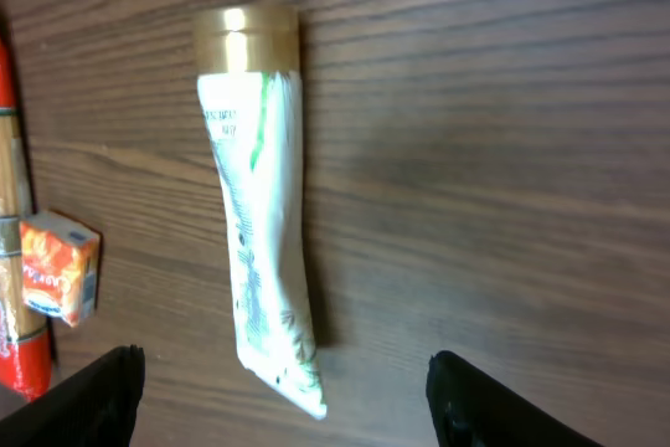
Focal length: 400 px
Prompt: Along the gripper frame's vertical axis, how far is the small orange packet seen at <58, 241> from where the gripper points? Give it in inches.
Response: The gripper's vertical error to the small orange packet seen at <58, 241>, expressed in its own frame, is 2 inches down.

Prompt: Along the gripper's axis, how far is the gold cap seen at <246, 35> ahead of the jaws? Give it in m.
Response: Along where the gripper points, the separation between its tips and the gold cap seen at <246, 35> is 0.11 meters.

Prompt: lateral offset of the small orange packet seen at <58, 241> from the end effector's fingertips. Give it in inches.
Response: Taken left-right from the claw, the small orange packet seen at <58, 241> is located 6 inches left.

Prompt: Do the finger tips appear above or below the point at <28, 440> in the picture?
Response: In the picture, the finger tips are above the point at <28, 440>.

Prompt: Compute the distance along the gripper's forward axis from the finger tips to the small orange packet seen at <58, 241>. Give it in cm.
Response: Measured along the approach axis, the fingertips are short of the small orange packet seen at <58, 241> by 17 centimeters.

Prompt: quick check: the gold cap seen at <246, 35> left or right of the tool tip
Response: The gold cap seen at <246, 35> lies to the gripper's left.

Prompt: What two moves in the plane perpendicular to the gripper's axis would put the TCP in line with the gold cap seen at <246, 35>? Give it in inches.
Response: To center the gold cap seen at <246, 35> on the tool axis, the gripper moves 1 inch left and 3 inches up.

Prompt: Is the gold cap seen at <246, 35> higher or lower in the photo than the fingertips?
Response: The gold cap seen at <246, 35> is higher in the photo.

